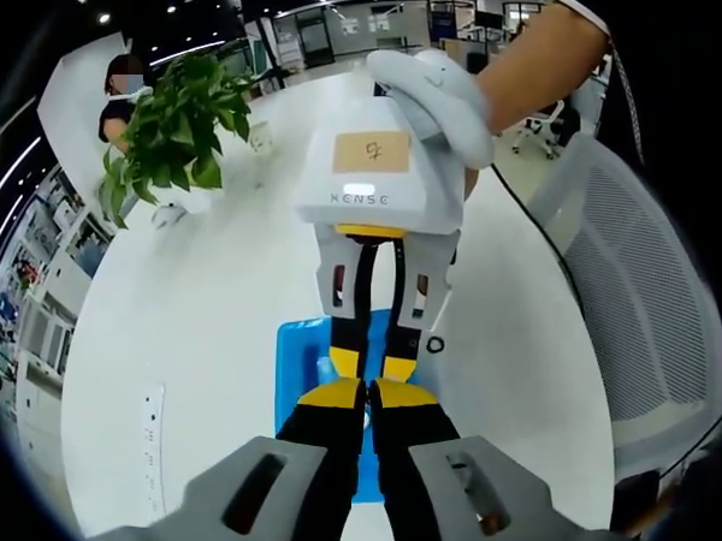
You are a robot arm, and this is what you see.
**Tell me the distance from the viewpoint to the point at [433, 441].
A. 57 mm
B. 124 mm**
A. 57 mm

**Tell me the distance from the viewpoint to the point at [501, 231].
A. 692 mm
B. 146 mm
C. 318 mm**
C. 318 mm

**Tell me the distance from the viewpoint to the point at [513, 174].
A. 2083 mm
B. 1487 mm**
B. 1487 mm

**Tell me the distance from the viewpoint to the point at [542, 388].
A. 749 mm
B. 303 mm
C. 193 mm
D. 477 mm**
C. 193 mm

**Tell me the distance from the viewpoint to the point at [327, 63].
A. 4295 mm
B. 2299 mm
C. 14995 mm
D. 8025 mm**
A. 4295 mm

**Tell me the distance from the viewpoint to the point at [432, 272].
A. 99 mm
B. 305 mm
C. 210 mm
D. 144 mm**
D. 144 mm

